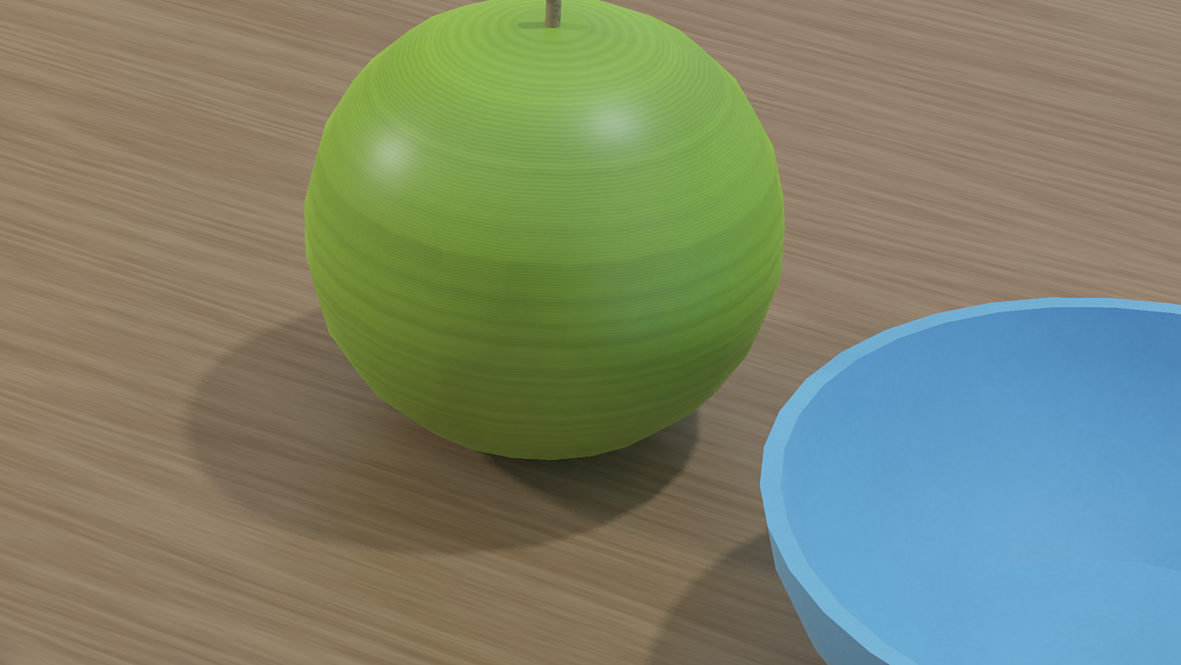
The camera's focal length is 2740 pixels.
How far off is the spot at pixel (108, 397) from whoever took this picture (centimeters)? Digits only. 47.6
How far apart, point to point, are the spot at pixel (736, 329) and the spot at pixel (108, 397) (centimeters)? Digits only. 11.3
From this vantage point, how far off is the spot at pixel (565, 22) (centimeters)? Digits only. 44.1
